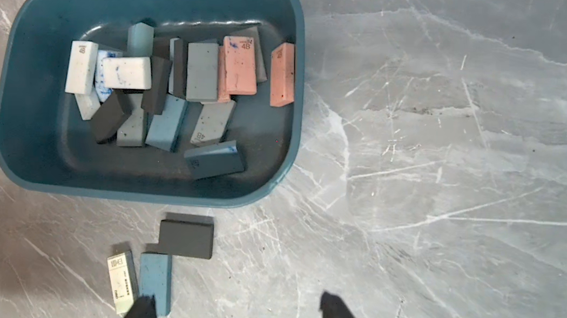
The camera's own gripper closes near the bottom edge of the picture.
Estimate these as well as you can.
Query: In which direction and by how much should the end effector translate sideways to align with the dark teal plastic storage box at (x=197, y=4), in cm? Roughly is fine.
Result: 4 cm to the left
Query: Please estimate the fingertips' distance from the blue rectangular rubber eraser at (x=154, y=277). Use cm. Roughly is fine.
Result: 23 cm
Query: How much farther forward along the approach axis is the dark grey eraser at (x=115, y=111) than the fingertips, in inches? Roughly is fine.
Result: 9 in
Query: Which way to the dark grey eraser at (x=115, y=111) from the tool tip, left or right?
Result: left
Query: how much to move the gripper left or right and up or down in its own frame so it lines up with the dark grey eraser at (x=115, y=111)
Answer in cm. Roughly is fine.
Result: 11 cm to the left, 5 cm down
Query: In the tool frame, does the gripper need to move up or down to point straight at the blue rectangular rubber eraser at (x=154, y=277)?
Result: down
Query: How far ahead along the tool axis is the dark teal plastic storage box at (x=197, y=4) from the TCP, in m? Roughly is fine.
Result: 0.26 m
